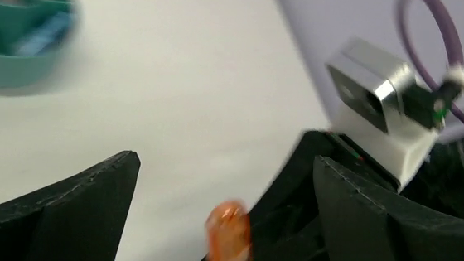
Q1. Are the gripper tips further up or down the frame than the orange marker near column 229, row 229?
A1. up

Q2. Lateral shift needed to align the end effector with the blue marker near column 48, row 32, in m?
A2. 0.215m to the left

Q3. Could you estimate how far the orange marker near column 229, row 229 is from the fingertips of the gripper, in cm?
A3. approx. 3.8cm

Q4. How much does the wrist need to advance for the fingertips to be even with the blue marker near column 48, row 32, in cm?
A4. approx. 23.7cm

